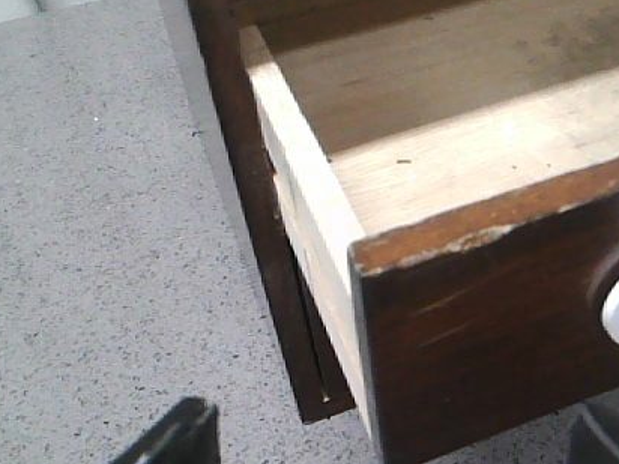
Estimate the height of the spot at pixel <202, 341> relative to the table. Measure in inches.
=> 0.0 inches
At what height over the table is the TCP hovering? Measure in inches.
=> 7.1 inches
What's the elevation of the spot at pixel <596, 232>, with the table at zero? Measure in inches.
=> 7.1 inches
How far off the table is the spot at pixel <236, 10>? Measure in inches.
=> 7.7 inches
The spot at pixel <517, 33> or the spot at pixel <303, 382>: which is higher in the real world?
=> the spot at pixel <517, 33>
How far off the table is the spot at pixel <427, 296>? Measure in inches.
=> 7.0 inches
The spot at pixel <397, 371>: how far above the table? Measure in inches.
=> 6.2 inches
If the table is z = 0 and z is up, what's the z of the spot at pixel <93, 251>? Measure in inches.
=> 0.0 inches
